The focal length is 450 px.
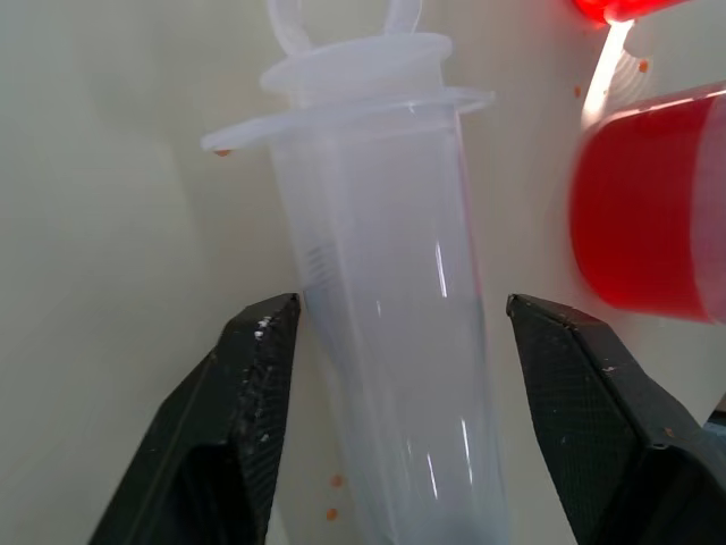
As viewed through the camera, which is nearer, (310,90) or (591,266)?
(310,90)

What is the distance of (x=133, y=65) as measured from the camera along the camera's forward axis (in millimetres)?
91

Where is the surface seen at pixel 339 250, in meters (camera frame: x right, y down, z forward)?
(-0.005, -0.005, 0.093)

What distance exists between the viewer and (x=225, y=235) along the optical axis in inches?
3.85

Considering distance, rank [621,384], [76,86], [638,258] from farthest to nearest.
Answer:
[638,258], [76,86], [621,384]

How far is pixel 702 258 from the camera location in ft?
0.469

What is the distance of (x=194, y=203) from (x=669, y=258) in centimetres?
15.2

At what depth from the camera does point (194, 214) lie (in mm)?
96

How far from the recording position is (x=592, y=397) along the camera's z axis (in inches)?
2.62

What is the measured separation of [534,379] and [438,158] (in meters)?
0.049

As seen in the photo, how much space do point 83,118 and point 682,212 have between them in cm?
17.0

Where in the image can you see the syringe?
(386, 375)

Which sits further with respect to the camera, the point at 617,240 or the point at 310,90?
the point at 617,240

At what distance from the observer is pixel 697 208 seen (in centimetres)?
14.0

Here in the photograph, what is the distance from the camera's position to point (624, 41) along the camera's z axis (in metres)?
0.193

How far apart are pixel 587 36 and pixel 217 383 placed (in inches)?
7.67

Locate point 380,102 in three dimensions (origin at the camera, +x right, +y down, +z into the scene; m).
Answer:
(0.003, -0.032, 0.083)

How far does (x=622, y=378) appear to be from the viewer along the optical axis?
2.56 inches
